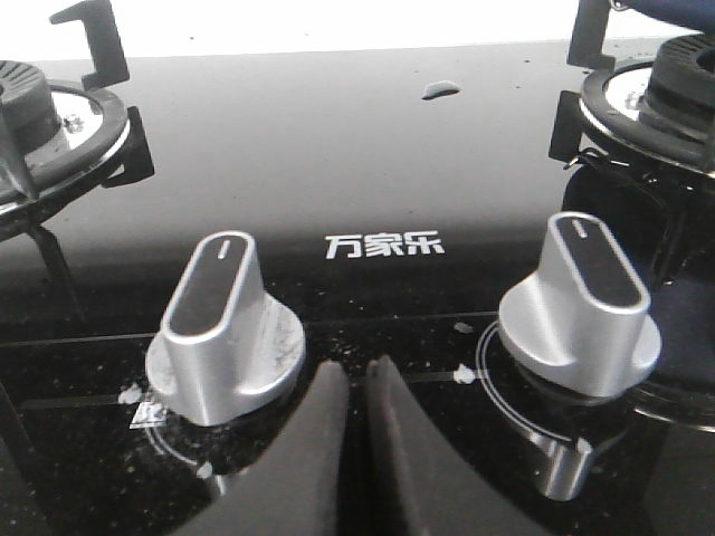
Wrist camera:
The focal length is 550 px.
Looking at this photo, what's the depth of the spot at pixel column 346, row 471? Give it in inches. 4.2 inches.
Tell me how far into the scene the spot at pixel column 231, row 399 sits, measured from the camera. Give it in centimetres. 13.9 centimetres.
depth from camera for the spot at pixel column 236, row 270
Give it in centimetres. 14.8 centimetres.
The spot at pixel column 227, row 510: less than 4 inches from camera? Yes.
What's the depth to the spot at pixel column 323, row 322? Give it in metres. 0.188 metres.
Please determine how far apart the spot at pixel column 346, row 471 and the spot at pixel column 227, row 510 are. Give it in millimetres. 48 millimetres.
